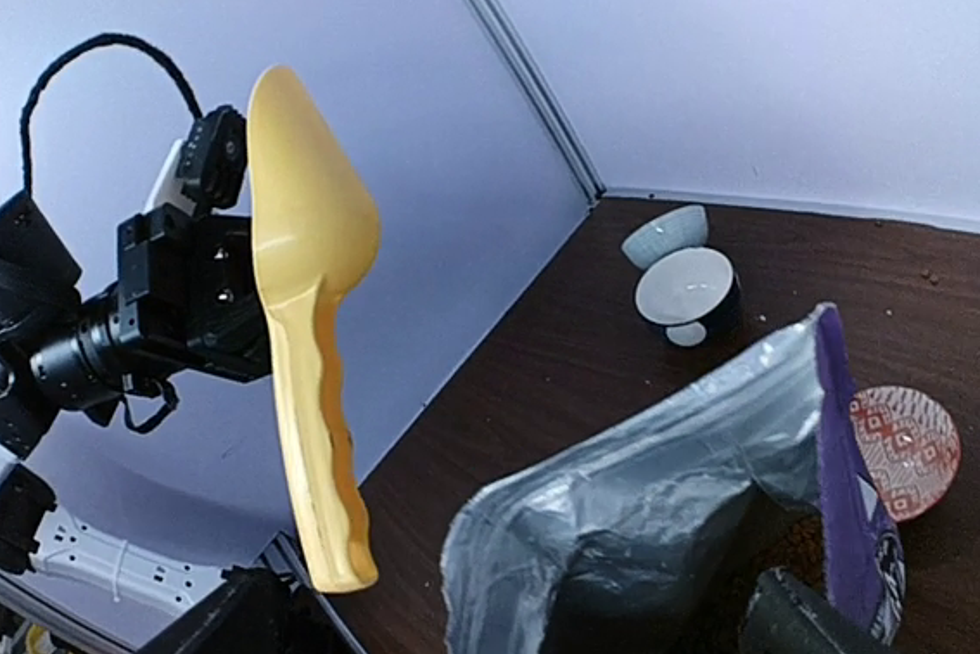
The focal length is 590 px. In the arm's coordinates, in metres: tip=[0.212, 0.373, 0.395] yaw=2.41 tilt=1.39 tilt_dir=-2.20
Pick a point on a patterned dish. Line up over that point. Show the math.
Patterned dish: pixel (904, 450)
Spot straight below the gripper: below the picture
Error right in the picture ≈ 0.170 m
Error up in the picture ≈ 0.197 m
Picture right, in the arm's axes = (cos(yaw), sin(yaw)) = (cos(2.41), sin(2.41)) = (-0.744, 0.668)
Picture up, in the arm's axes = (-sin(yaw), cos(yaw)) = (-0.668, -0.744)
Move = error right × picture right + error up × picture up = 0.170 × (-0.744, 0.668) + 0.197 × (-0.668, -0.744) = (-0.258, -0.033) m
Goal = tip + move = (0.212, 0.373) + (-0.258, -0.033) = (-0.046, 0.340) m
Length of the move = √((-0.258)² + (-0.033)²) = 0.260 m
Lined up to begin with (within 0.02 m)? 0.260 ≥ 0.02, so no
